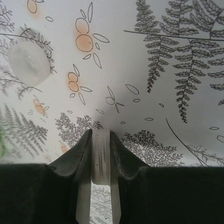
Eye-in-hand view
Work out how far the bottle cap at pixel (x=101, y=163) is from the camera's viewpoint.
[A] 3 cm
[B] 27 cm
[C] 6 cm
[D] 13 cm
D
